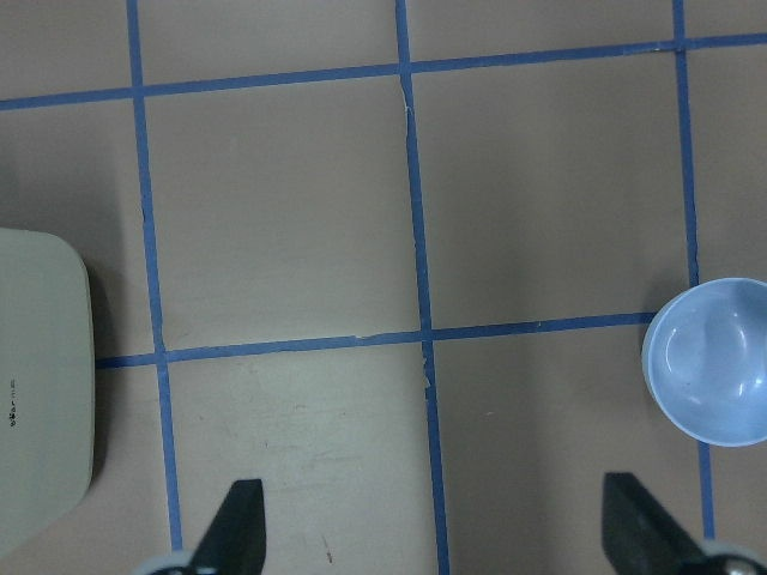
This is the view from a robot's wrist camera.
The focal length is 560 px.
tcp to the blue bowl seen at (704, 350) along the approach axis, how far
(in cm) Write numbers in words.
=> Thirty-three centimetres
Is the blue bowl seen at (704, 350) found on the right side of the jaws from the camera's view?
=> Yes
